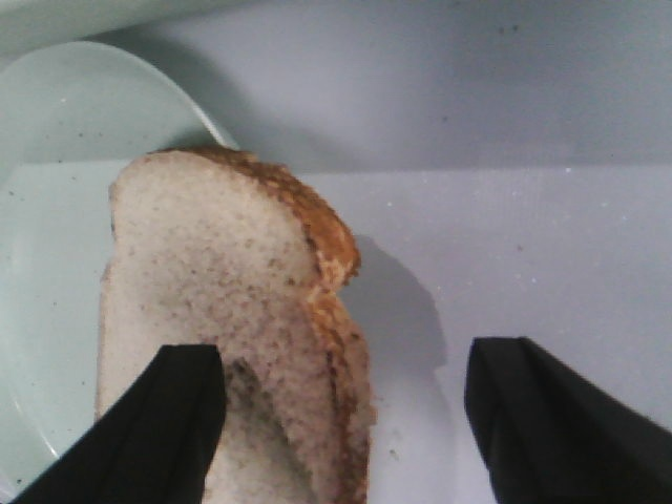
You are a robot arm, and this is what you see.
| the surface at (90, 281) distance to camera (centimeters) | 20.5 |
| the surface at (121, 389) distance to camera (centimeters) | 16.1 |
| the surface at (591, 308) distance to camera (centimeters) | 12.1 |
| the surface at (516, 197) distance to camera (centimeters) | 12.7 |
| the surface at (505, 294) distance to camera (centimeters) | 13.0 |
